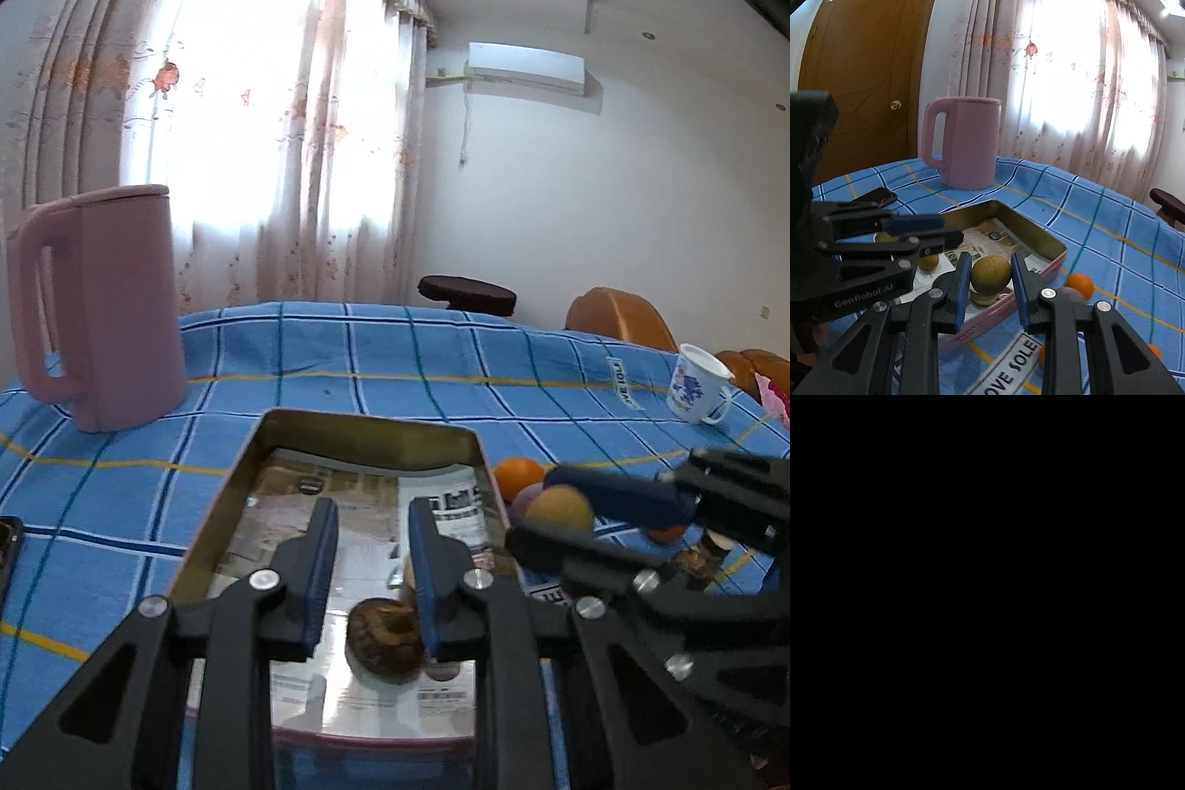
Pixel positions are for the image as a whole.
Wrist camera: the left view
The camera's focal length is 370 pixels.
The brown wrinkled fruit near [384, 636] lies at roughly 0.133 m from the camera.
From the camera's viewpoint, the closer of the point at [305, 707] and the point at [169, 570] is the point at [305, 707].
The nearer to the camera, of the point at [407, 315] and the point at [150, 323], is the point at [150, 323].
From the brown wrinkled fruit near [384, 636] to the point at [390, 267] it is 2.271 m.
